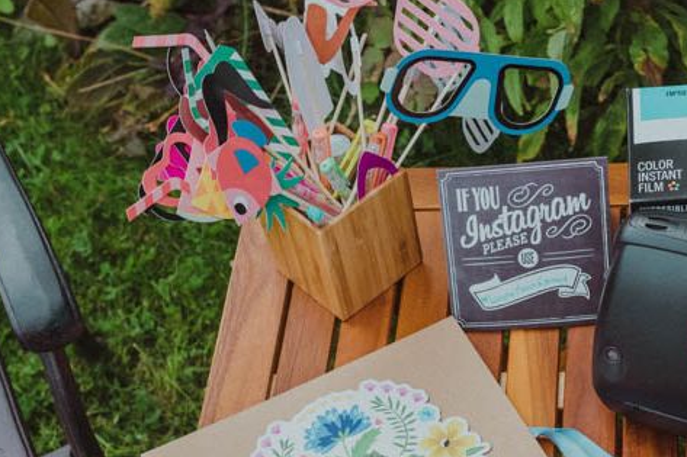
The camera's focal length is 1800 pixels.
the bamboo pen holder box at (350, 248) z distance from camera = 119.9 centimetres.
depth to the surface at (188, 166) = 110.3 centimetres.
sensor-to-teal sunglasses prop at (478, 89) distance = 113.0 centimetres.
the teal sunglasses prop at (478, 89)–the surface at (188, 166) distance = 18.8 centimetres.
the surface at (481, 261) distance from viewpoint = 121.3 centimetres.
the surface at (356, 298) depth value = 123.8 centimetres.
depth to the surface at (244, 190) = 109.0 centimetres.
